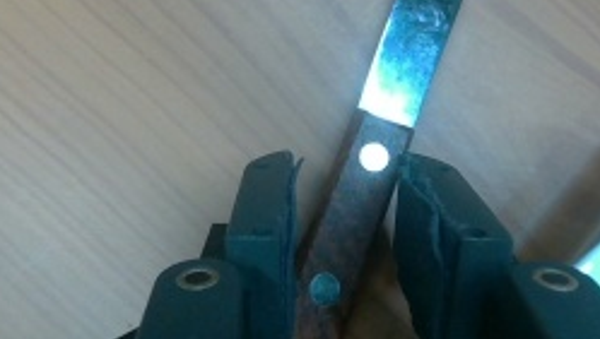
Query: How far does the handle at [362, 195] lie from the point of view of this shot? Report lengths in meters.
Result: 0.091 m
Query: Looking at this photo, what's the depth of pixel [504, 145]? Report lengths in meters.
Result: 0.116 m
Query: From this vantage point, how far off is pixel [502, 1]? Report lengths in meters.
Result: 0.123 m
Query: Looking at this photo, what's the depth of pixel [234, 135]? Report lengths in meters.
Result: 0.113 m
